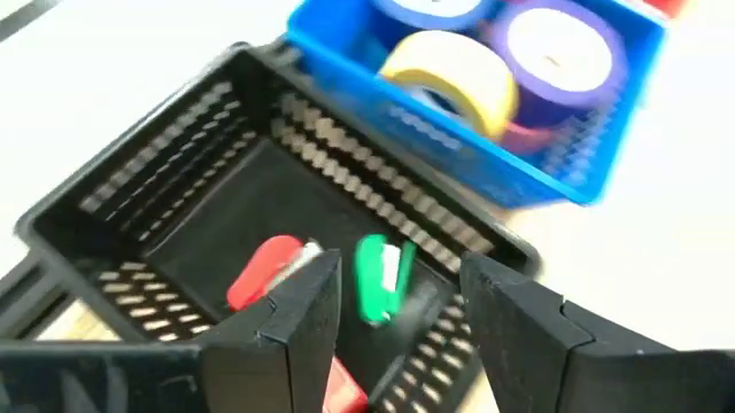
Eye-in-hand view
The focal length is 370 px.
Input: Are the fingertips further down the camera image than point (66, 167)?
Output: yes
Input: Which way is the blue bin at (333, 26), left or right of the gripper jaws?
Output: left
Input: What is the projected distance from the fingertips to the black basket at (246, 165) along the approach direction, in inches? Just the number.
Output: 3.5
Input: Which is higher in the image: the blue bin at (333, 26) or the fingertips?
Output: the blue bin at (333, 26)
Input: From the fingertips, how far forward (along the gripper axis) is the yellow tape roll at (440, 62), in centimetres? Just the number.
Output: 6.5
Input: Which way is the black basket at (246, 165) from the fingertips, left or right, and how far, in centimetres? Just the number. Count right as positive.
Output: -7.3
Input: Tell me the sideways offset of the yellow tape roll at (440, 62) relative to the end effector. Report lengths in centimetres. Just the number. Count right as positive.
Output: +1.8
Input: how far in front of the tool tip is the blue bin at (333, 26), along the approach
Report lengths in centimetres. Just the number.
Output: 9.4
